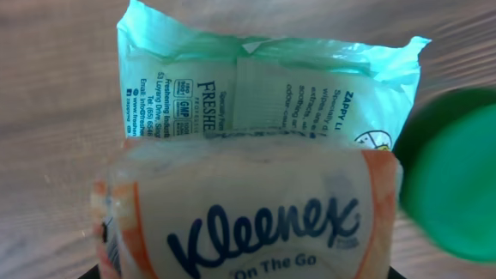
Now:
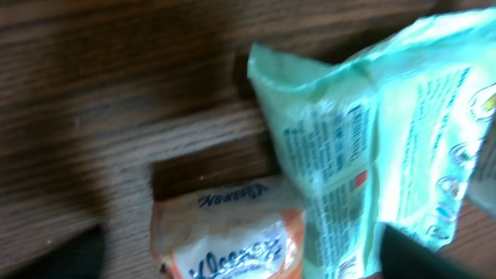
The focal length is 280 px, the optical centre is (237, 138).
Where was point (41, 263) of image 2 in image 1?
on the gripper
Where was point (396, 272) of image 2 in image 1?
on the gripper
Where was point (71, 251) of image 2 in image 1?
on the gripper
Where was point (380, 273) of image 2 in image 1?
on the gripper
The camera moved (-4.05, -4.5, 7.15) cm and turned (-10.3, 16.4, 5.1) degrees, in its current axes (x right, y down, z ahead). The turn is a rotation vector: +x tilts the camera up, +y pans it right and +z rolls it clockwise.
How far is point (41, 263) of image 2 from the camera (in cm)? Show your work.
In image 1: it moves with the camera, so can't triangulate
Depth: about 6.6 cm
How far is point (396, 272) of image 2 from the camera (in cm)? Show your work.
In image 1: it moves with the camera, so can't triangulate
Depth: about 7.1 cm
